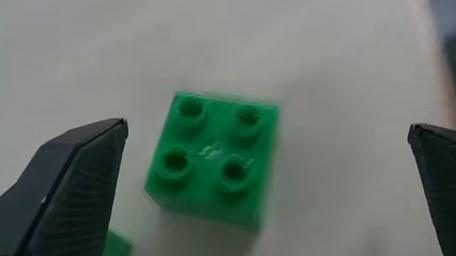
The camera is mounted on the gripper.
The green block at (209, 169) measures 3cm across.
In camera coordinates, the green block at (209, 169) has a depth of 12cm.
